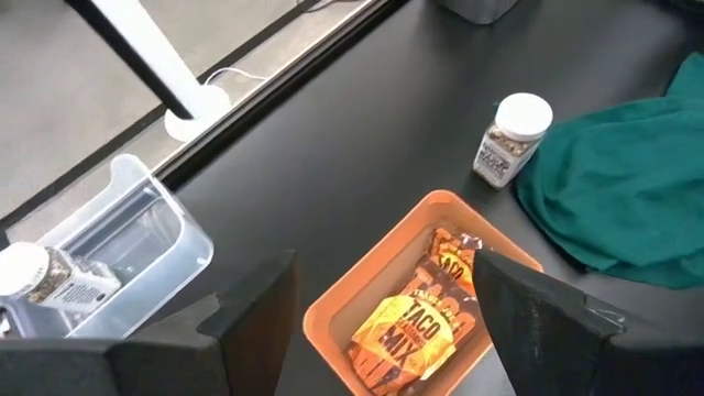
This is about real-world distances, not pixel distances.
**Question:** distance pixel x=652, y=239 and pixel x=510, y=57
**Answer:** ~27.9 cm

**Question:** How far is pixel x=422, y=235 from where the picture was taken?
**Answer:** I'd estimate 37.3 cm.

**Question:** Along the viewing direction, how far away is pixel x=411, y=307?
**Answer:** It's 33.2 cm away.

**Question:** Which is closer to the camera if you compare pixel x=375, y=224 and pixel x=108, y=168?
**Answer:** Pixel x=375, y=224 is closer to the camera.

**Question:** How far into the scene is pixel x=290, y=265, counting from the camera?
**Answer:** 9.3 cm, roughly.

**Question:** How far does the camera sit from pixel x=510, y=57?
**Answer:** The camera is 47.6 cm from pixel x=510, y=57.

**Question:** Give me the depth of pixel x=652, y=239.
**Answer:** 33.6 cm or so.

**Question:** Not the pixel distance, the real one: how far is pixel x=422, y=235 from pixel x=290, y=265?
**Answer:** Estimated: 29.4 cm.

